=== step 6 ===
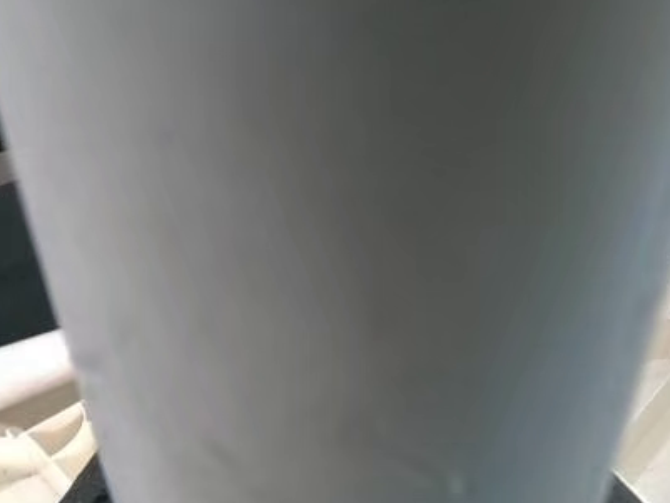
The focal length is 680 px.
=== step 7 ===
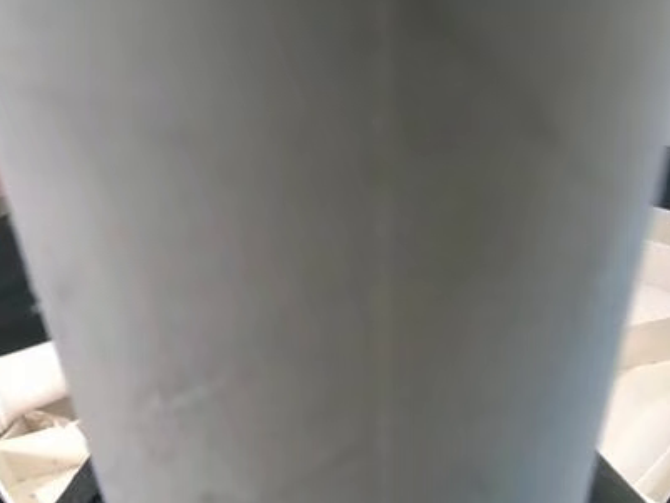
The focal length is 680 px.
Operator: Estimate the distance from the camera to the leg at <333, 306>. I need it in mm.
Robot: 47
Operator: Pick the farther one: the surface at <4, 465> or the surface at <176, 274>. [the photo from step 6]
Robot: surface at <4, 465>
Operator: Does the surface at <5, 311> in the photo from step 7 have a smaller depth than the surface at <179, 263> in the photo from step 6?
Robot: no
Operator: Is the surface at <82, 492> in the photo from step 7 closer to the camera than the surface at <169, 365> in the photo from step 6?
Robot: no
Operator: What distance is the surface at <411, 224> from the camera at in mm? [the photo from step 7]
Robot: 46
